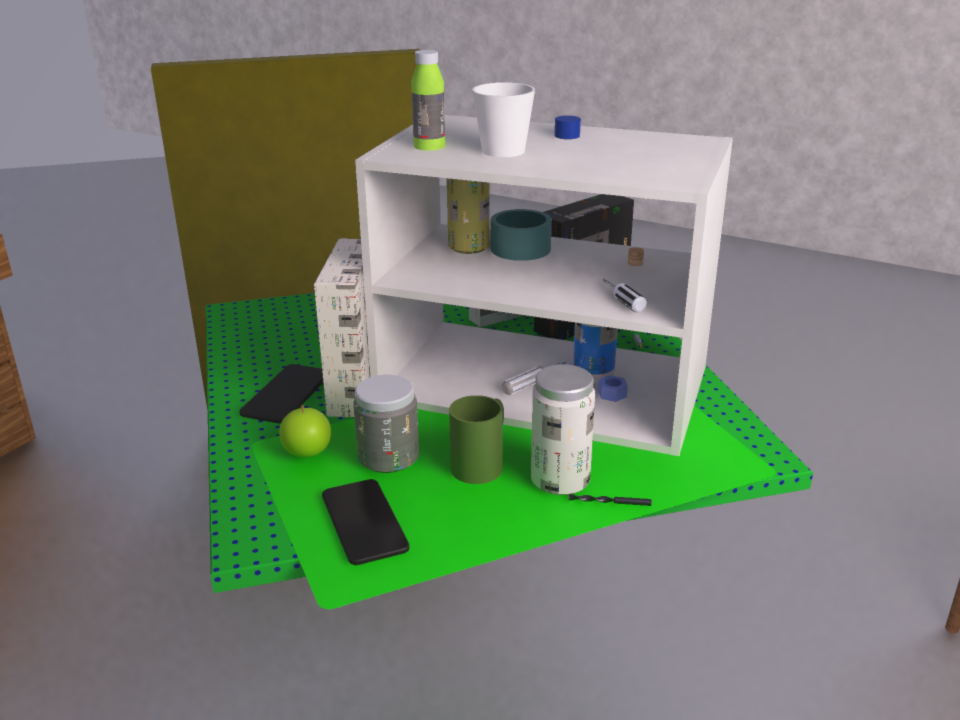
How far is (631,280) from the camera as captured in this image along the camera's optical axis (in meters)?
1.337

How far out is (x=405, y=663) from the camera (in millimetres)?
1999

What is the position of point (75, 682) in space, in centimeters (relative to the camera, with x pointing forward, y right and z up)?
(195.9, -83.4, -66.5)

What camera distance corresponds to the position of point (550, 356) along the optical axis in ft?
4.975

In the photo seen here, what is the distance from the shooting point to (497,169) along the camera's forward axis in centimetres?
120.7

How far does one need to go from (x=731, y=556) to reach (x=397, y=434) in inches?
52.75

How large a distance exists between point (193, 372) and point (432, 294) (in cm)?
202.8

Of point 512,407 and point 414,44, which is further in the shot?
point 414,44

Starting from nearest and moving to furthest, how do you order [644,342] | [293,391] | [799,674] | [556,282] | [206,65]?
[556,282] → [293,391] → [644,342] → [799,674] → [206,65]

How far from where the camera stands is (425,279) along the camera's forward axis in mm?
1346

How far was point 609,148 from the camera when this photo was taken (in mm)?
1288

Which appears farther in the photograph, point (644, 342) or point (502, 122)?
point (644, 342)

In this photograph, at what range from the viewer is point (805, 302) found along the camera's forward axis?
3.574 meters

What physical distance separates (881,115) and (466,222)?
9.444 ft

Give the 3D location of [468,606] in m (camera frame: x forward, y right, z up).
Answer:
(2.148, -0.026, -0.557)

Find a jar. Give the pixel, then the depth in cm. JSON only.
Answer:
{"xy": [386, 423], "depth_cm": 121.3}

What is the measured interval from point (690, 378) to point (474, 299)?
30.8 cm

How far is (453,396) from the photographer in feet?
4.617
